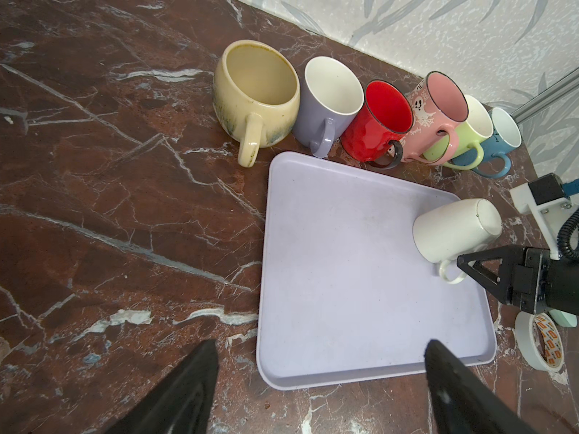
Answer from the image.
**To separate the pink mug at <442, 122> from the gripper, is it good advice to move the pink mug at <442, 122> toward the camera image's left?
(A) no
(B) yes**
A

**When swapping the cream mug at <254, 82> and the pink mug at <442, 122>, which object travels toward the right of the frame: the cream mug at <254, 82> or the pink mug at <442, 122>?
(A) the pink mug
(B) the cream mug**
B

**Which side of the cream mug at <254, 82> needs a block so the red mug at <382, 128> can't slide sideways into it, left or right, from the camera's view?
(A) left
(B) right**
B

